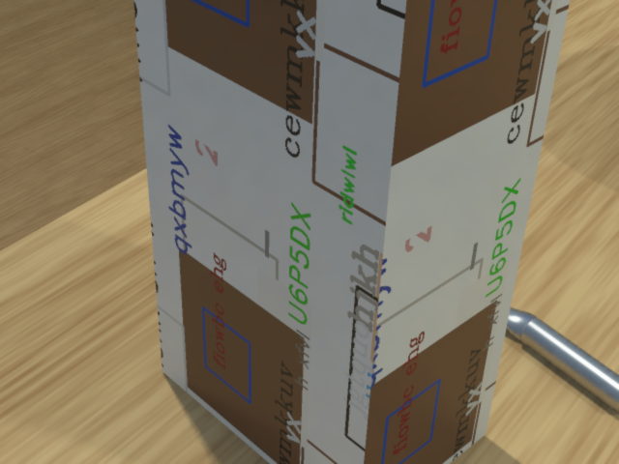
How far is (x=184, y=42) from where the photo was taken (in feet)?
0.847

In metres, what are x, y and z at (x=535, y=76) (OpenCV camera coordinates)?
(0.057, -0.039, 0.245)

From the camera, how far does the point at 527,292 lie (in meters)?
0.393

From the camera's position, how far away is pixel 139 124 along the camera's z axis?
206.2cm

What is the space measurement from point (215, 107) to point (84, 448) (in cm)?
12.9

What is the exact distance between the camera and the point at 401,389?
270mm

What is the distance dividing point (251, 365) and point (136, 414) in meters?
0.057

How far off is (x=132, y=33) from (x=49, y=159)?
24.12 inches

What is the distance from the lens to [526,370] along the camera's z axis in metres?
0.356

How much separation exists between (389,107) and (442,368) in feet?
0.328

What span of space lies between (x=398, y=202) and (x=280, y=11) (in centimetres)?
5.2

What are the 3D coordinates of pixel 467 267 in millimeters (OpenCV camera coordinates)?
(43, 10, 265)

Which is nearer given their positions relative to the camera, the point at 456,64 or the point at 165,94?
the point at 456,64

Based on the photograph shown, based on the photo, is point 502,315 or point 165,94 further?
point 502,315

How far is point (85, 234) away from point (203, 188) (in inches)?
5.99

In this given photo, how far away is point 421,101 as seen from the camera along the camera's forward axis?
21.4 cm

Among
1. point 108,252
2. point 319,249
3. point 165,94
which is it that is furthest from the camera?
point 108,252

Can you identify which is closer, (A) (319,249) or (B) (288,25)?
(B) (288,25)

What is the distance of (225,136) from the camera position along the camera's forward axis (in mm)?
261

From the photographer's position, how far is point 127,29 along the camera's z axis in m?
2.452

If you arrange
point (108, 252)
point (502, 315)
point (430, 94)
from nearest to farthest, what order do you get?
point (430, 94) < point (502, 315) < point (108, 252)

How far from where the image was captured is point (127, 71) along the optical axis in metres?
2.263

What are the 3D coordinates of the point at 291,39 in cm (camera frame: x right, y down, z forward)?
(-0.4, -4.4, 22.5)
